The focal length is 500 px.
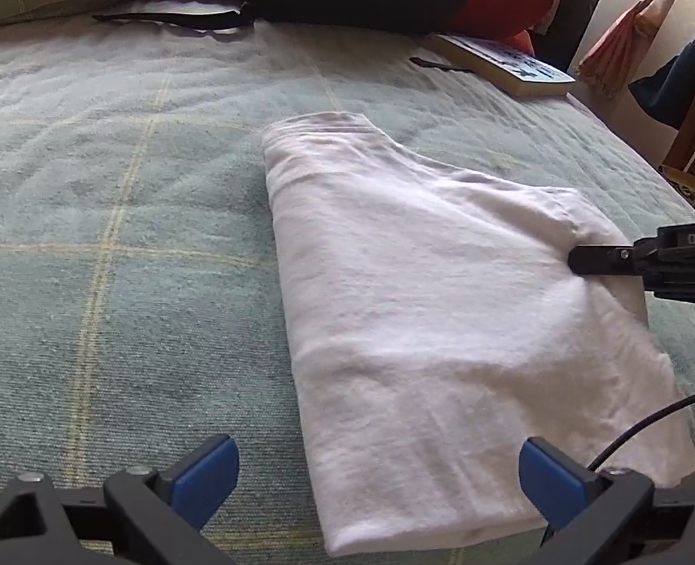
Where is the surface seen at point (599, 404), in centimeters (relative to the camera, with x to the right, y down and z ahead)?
(12.1, 5.7, 21.3)

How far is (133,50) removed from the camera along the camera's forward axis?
0.463m

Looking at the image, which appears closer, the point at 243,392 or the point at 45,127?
the point at 243,392

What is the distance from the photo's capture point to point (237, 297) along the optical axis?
237mm

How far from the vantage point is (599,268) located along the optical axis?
11.27 inches

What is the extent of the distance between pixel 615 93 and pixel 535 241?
2012mm

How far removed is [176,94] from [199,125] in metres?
0.066

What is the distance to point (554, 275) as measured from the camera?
0.916 feet

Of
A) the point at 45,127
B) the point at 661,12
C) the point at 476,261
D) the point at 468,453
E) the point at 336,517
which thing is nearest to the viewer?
the point at 336,517

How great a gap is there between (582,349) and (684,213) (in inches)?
20.30

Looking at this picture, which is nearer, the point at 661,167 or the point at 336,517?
the point at 336,517

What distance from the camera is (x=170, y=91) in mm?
392

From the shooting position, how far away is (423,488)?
0.168m

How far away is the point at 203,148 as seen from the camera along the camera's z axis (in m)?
0.330

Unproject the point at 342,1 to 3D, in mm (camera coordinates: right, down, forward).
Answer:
(-13, -409, 639)

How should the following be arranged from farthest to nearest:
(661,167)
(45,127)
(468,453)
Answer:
(661,167) > (45,127) > (468,453)

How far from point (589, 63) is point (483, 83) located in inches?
65.70

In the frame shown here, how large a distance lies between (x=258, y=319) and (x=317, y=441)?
76 millimetres

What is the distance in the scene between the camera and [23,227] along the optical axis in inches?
9.15

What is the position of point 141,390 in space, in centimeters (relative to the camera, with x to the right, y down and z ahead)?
(-8.4, 4.2, 18.6)

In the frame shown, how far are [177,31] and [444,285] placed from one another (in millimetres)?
500

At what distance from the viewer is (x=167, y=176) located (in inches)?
11.62

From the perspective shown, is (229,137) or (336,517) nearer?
(336,517)
